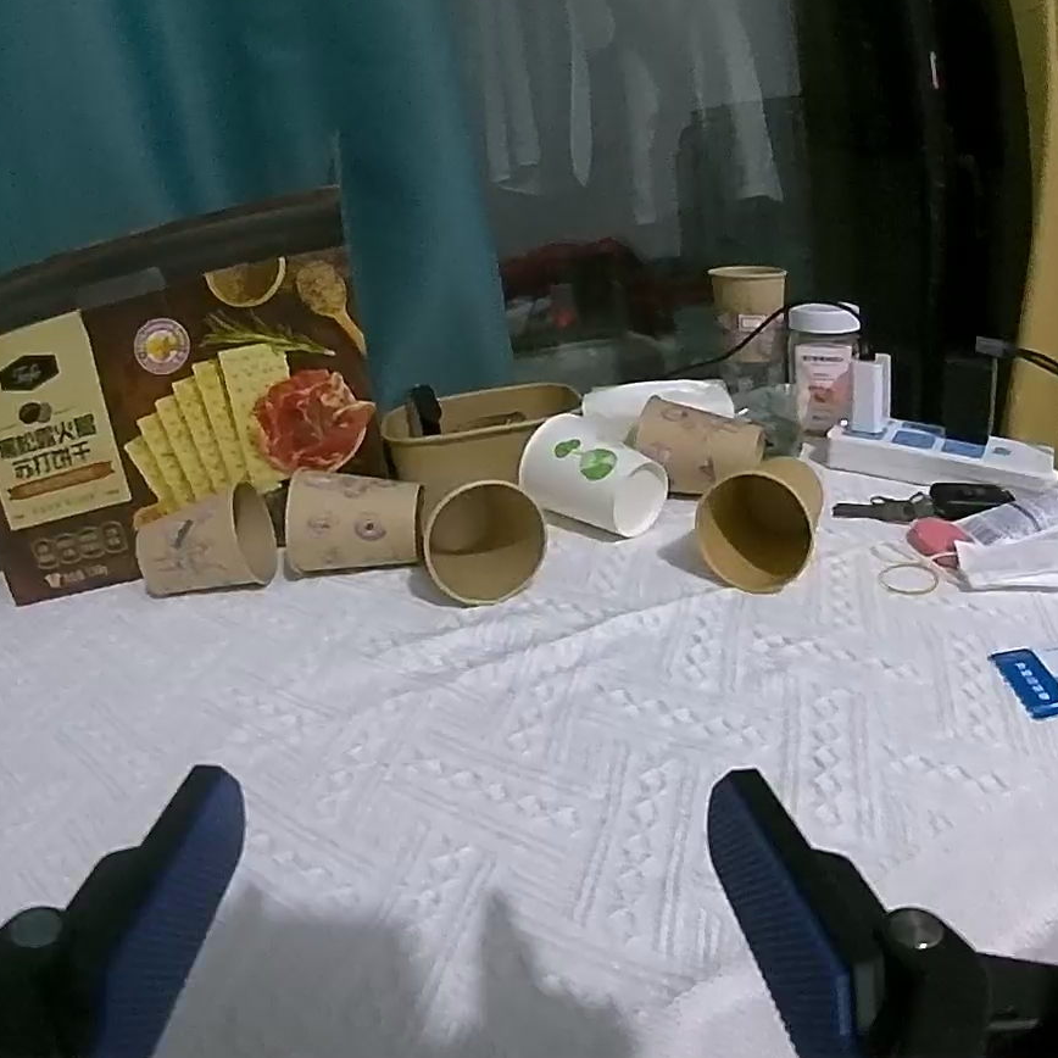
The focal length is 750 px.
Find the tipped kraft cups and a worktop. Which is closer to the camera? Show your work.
Tipped kraft cups: at (485, 539), depth ≈ 46.1 cm
Worktop: at (461, 734), depth ≈ 34.4 cm
Comparison: 34.4 < 46.1
Closer: worktop
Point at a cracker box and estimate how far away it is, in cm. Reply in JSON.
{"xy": [166, 423], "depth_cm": 50.7}
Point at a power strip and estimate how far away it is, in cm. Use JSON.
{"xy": [948, 456], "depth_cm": 47.3}
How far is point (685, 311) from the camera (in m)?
1.152
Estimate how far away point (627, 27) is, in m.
1.022
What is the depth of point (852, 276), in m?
1.052
